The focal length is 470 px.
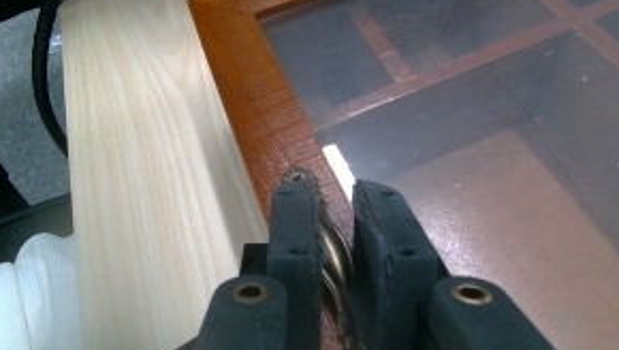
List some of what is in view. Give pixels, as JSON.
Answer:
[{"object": "small metal latch", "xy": [331, 257]}]

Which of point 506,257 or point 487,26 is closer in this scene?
point 506,257

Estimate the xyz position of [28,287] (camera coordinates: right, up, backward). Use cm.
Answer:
(-18.3, -7.3, -29.2)

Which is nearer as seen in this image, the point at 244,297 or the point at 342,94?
the point at 244,297

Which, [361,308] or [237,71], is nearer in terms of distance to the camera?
[361,308]

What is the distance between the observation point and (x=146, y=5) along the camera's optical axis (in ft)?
1.040

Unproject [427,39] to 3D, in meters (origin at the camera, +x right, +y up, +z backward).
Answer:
(0.051, 0.059, -0.206)

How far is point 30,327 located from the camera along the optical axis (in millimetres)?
272

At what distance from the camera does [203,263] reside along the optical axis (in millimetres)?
202

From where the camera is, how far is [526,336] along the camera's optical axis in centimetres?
6.1

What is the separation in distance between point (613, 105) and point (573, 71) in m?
0.021

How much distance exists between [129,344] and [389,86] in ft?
0.499

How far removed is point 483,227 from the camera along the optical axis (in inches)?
6.58

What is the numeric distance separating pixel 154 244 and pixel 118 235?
0.067 ft

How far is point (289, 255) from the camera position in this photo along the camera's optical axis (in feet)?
0.257

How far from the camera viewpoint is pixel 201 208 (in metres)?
0.218

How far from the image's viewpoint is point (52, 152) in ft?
4.019

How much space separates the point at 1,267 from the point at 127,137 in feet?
0.532
